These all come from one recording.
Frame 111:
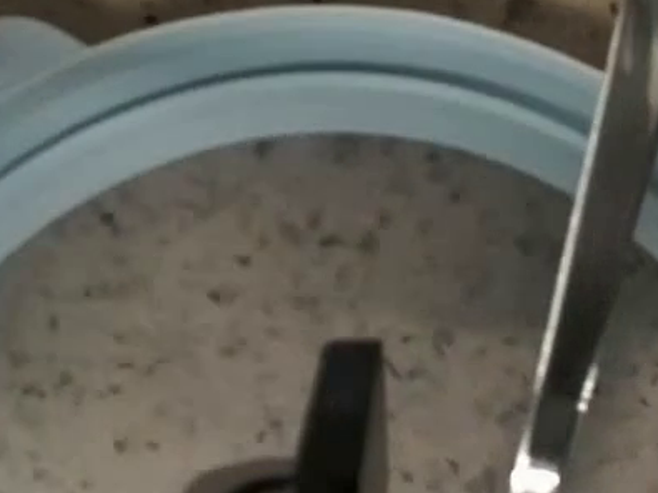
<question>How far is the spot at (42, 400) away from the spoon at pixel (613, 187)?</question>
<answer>9.6 cm</answer>
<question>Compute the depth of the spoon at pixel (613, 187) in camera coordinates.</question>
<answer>18.5 cm</answer>
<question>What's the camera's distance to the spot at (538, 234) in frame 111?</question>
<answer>19.8 cm</answer>
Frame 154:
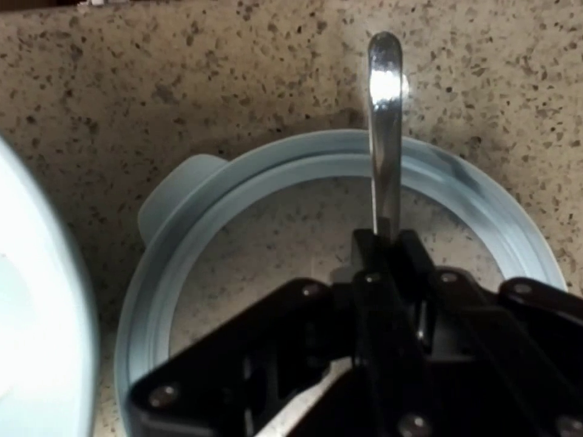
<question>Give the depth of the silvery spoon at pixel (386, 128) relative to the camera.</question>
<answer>15.1 cm</answer>
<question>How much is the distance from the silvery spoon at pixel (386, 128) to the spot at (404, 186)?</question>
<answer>4.8 cm</answer>
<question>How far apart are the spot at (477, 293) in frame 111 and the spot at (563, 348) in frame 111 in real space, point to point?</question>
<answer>1.8 cm</answer>
